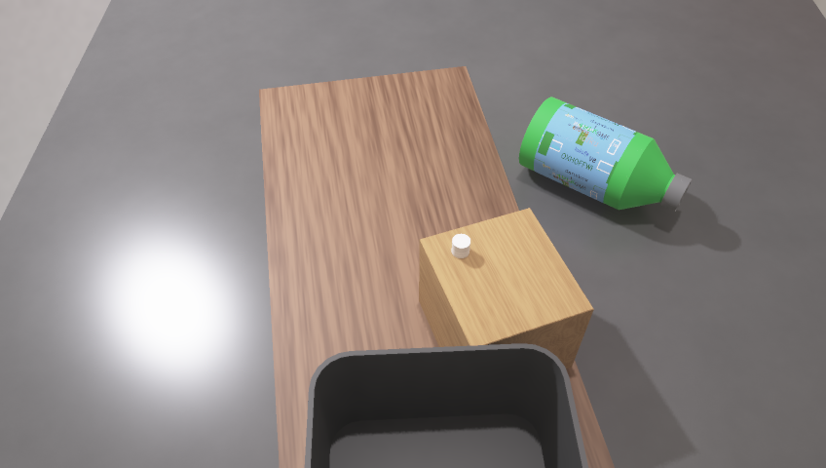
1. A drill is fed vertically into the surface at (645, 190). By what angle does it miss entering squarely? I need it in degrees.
74°
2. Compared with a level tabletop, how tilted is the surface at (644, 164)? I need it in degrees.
44°
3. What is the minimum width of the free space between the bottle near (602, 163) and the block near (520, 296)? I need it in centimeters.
9.2 cm
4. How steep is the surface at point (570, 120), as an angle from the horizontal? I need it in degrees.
9°
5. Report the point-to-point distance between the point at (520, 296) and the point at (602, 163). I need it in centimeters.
17.5 cm
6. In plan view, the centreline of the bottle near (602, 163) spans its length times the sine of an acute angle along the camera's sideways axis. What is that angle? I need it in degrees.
55°
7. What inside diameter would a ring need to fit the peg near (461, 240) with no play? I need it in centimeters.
1.3 cm
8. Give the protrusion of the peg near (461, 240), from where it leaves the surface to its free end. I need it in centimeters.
1.2 cm
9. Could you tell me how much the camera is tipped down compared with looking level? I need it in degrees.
51°
